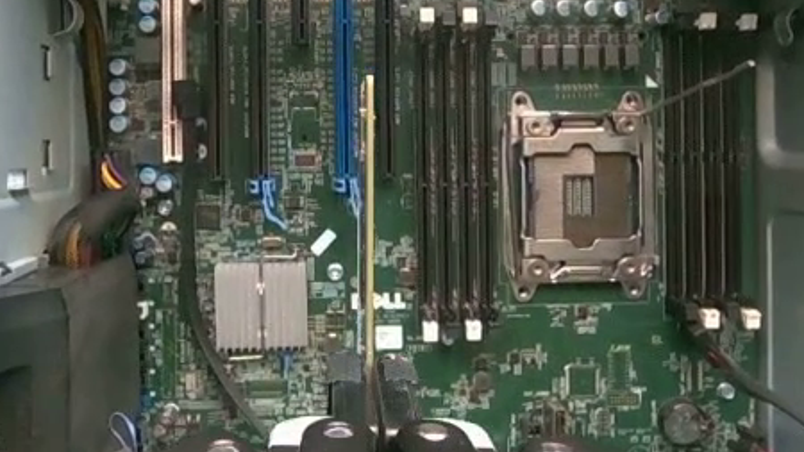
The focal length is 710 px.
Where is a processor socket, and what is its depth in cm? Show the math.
Pixel: (577, 172)
Edges: (577, 114), (580, 282)
Size in pixels = √((580 − 577)² + (282 − 114)²) = 168 px
Physical size ≈ 8.2 cm
Depth = focal length × physical size ÷ size in pixels = 710 × 8.2 ÷ 168 = 34.7 cm
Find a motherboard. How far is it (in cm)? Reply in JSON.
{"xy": [442, 133], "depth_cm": 34.2}
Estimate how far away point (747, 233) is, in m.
0.349
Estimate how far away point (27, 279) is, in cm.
23.9
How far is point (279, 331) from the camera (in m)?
0.335
